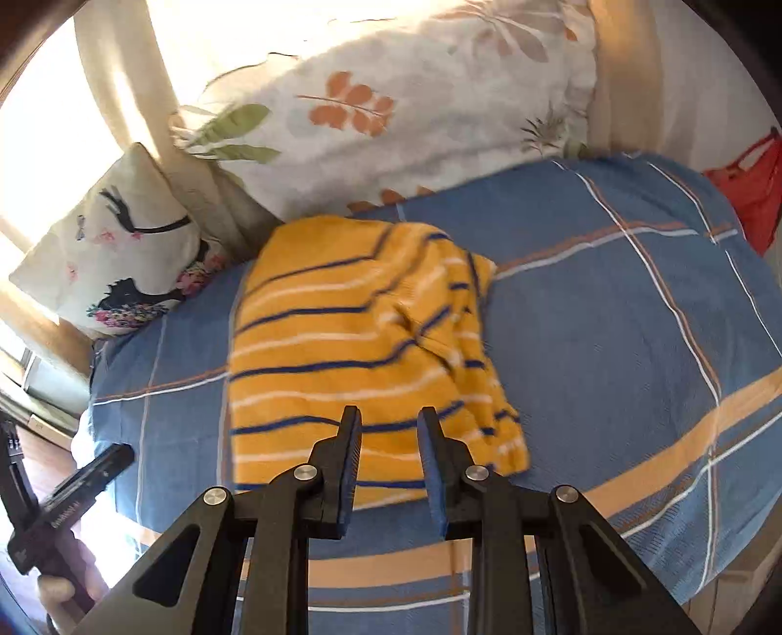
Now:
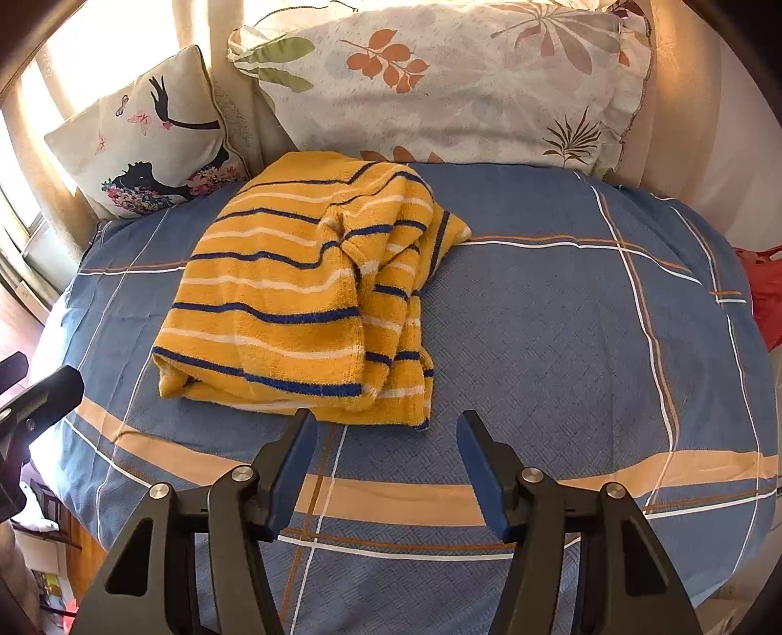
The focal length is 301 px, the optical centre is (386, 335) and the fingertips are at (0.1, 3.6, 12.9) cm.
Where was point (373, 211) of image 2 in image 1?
[430, 294]
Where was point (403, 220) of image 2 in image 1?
[449, 287]
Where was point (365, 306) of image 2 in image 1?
[460, 390]
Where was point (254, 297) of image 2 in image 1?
[337, 411]
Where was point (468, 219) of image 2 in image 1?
[487, 252]
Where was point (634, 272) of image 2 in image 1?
[644, 252]
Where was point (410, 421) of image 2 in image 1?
[517, 469]
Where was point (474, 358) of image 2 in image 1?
[544, 396]
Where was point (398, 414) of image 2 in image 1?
[506, 468]
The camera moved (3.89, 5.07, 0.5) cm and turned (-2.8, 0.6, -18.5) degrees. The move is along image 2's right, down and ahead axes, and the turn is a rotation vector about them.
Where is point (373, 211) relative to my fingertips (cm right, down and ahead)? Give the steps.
In image 1: (430, 294)
Lens distortion: too large to triangulate
Depth ≈ 17.0 cm
Right of the camera ≈ -0.8 cm
Down from the camera ≈ -7.5 cm
Offset = (right, down, depth) − fingertips = (-0.8, -7.5, 17.0) − (0.1, 3.6, 12.9) = (-0.9, -11.1, 4.1) cm
Between the fingers? no
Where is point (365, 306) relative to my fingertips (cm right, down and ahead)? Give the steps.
In image 1: (460, 390)
Lens distortion: small
Corrected for the turn = (460, 390) rotated by (2.8, -0.6, 18.5) degrees = (437, 395)
Shift in y = 395 − 306 = 89 px
Pixels from centre = 395 − 335 = 60 px
Depth = (focal length × move down − pixels from centre × move ahead) / shift = (301 × 5.07 − 60 × 0.5) / 89 = (1526.07 − 30) / 89 = 1496.07 / 89 = 16.8 cm
Right of the camera = (x − centre x) × depth / focal length = (365 − 386) × 16.8 / 301 = -1.2 cm
Down from the camera = (y − centre y) × depth / focal length = (306 − 335) × 16.8 / 301 = -1.6 cm
Offset = (right, down, depth) − fingertips = (-1.2, -1.6, 16.8) − (0.1, 3.6, 12.9) = (-1.3, -5.2, 3.9) cm
Between the fingers? no
